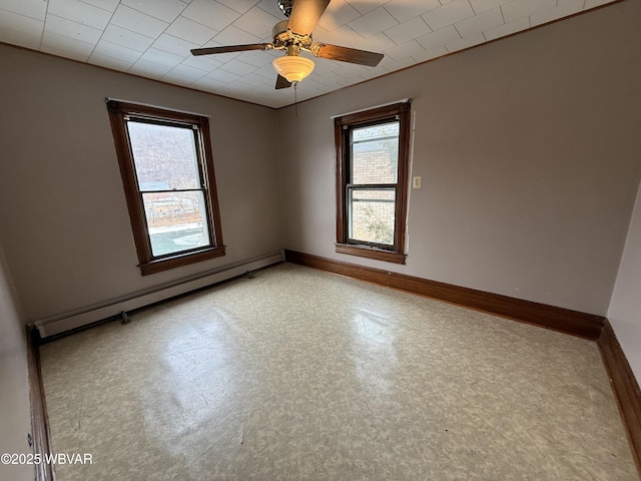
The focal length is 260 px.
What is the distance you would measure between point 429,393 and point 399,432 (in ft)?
1.22

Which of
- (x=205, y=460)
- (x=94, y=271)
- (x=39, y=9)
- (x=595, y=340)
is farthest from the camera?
(x=94, y=271)

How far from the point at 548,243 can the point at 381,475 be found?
2.25 meters

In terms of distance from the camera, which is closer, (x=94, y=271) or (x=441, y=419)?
(x=441, y=419)

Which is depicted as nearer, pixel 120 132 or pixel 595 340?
pixel 595 340

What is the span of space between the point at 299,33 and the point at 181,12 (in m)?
0.91

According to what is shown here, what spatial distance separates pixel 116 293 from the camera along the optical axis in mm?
2732

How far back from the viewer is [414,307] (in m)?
2.79

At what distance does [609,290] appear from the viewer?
6.66 ft

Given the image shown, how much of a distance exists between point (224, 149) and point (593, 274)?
4.08 m

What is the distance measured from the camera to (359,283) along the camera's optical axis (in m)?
3.52

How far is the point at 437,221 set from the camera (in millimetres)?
2811

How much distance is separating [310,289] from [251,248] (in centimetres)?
126

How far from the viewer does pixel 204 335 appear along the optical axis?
239cm

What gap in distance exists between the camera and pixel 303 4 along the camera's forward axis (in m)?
1.29

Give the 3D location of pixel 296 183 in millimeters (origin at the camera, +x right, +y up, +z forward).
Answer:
(-374, 900, 4074)

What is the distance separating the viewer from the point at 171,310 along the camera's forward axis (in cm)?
288

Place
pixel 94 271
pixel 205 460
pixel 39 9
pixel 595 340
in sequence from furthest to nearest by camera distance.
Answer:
pixel 94 271 > pixel 595 340 > pixel 39 9 > pixel 205 460

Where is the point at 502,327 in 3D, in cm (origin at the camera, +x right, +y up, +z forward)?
(167, -80, 235)

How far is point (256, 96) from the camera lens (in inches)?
134

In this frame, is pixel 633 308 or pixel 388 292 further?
pixel 388 292

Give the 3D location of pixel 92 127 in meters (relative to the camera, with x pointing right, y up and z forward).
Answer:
(-2.17, 1.07, 2.44)

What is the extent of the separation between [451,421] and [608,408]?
37.6 inches
